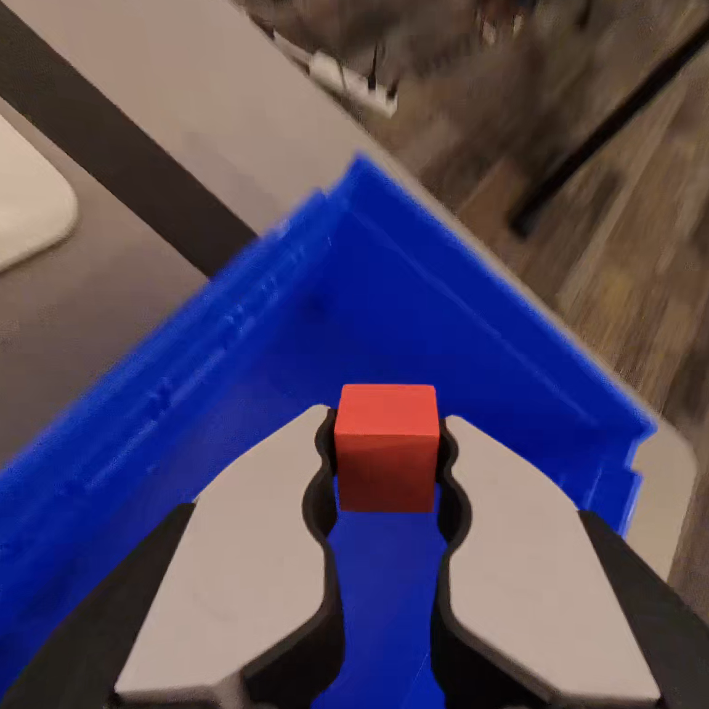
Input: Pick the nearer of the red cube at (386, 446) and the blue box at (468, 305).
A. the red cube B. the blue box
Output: A. the red cube
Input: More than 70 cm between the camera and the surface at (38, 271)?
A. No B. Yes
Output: A. No
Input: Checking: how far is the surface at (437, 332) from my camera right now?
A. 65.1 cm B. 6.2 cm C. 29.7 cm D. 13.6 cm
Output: C. 29.7 cm
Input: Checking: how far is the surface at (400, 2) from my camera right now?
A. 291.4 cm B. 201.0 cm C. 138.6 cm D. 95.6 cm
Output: B. 201.0 cm
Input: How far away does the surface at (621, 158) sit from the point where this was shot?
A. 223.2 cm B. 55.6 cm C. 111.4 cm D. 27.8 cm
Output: A. 223.2 cm
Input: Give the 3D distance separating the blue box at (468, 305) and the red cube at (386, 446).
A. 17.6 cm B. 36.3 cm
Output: A. 17.6 cm
